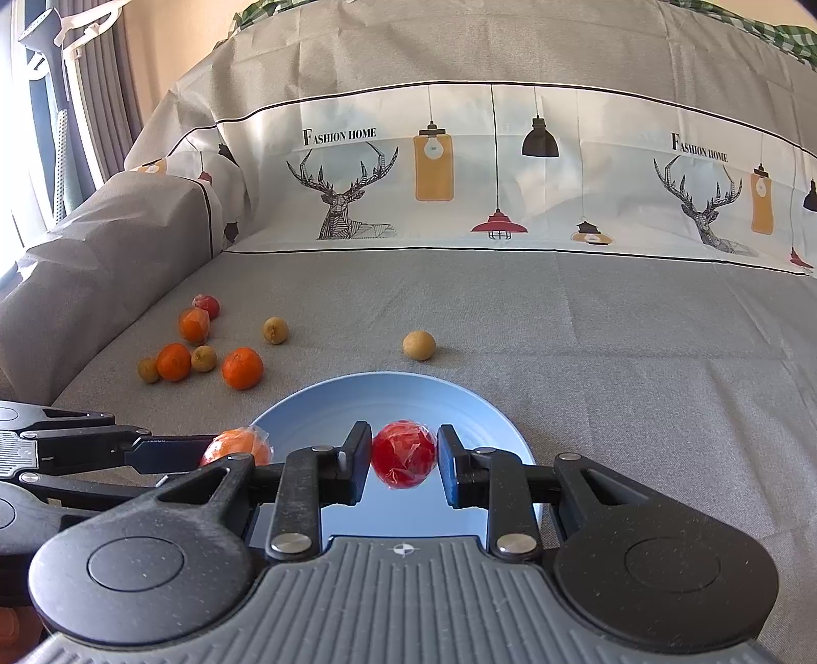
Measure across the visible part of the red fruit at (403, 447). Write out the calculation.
True span ≈ 2.4 cm
Edge pixels: (403, 420), (403, 488)
Apparent span = 488 − 420 = 68 px
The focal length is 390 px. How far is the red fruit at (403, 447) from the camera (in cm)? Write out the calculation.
Depth = focal length × true span / apparent span = 390 × 2.4 / 68 = 13.8 cm
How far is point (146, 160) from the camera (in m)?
0.580
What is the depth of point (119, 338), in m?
0.368
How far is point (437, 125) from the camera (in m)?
0.526
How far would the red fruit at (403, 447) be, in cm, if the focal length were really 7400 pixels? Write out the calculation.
Depth = focal length × true span / apparent span = 7400 × 2.4 / 68 = 261.2 cm
